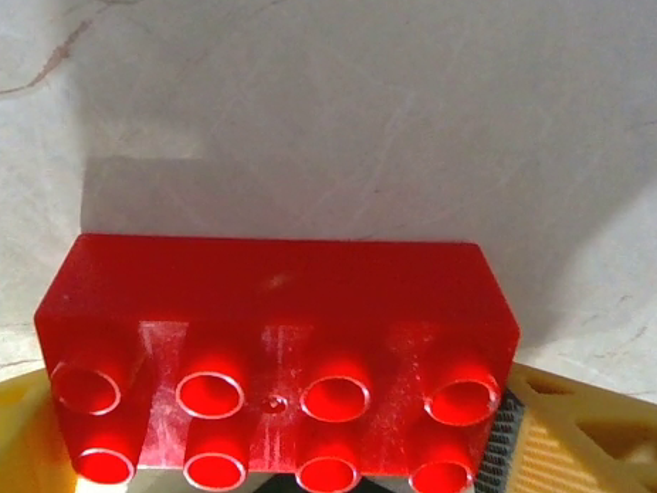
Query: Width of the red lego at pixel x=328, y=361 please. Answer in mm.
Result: about 34 millimetres
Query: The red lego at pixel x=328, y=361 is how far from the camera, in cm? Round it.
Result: about 7 centimetres
